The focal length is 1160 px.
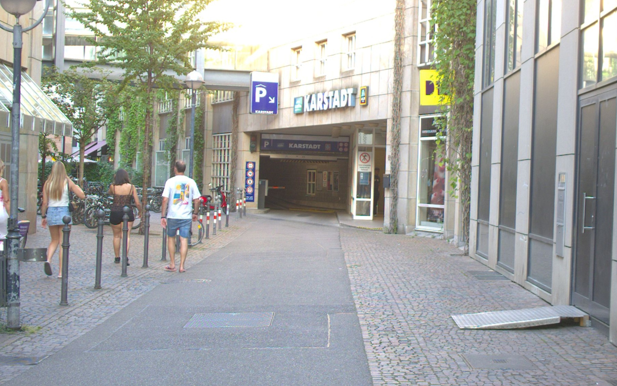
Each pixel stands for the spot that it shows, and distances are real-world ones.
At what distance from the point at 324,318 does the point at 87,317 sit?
2.68 metres

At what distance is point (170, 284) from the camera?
54.3 ft

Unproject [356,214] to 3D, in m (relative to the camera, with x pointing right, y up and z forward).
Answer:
(1.73, -0.75, 41.90)

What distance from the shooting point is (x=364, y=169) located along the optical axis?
4288 cm

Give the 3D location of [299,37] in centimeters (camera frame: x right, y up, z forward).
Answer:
(-31, 552, 4154)

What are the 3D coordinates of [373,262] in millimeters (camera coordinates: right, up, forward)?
(1156, -1243, 20796)

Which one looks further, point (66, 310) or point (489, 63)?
point (489, 63)

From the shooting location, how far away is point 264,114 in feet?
148

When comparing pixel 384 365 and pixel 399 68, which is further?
pixel 399 68

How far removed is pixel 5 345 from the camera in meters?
10.8

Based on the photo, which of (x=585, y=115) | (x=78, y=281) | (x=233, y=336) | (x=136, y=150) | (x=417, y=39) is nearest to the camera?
(x=233, y=336)

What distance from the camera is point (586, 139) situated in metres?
12.6

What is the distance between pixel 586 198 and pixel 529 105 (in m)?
4.34

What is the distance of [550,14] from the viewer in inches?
611

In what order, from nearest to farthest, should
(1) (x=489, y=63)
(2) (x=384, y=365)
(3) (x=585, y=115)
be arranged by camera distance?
(2) (x=384, y=365)
(3) (x=585, y=115)
(1) (x=489, y=63)

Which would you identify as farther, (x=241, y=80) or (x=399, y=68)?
(x=241, y=80)

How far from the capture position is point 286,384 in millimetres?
8564

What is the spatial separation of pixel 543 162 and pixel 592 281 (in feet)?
11.3

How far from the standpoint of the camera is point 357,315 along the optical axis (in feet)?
42.4

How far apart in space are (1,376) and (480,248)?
14.7 meters

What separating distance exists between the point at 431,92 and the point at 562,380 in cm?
1795

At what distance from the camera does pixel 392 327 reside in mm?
11867

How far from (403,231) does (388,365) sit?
23268 mm
